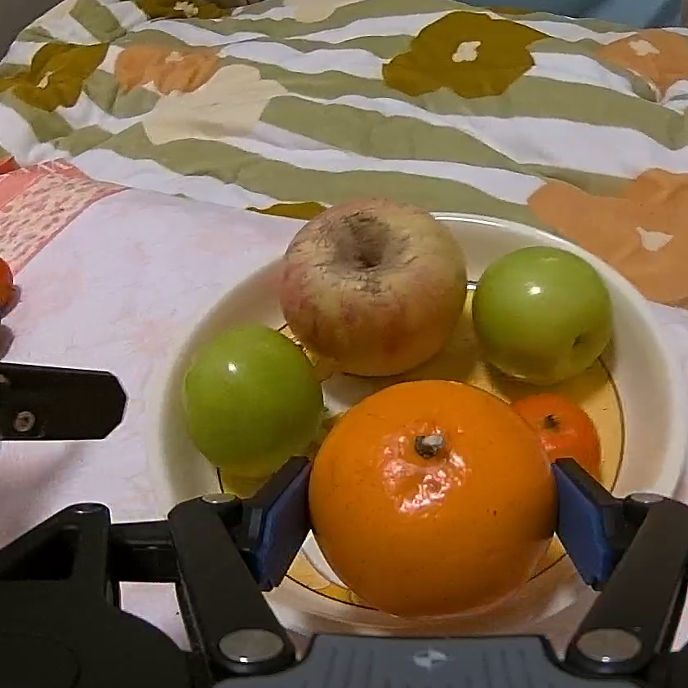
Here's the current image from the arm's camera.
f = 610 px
If a cover slid in from the right edge of the image, would the big orange at pixel column 429, row 484 be hidden before or after the cherry tomato at pixel column 565, row 432?
Answer: after
Which side of the big orange at pixel column 429, row 484, right or left in the camera view, faces away from the cherry tomato at pixel column 565, row 432?
Answer: left
If a background remover erased everything farther away than the nearer of the big orange at pixel column 429, row 484 and the cherry tomato at pixel column 565, row 432, would the big orange at pixel column 429, row 484 survive?
Answer: yes
In a camera coordinate system whose z axis points into the scene, would the cherry tomato at pixel column 565, row 432 sit at a higher z than the big orange at pixel column 429, row 484?
Answer: yes
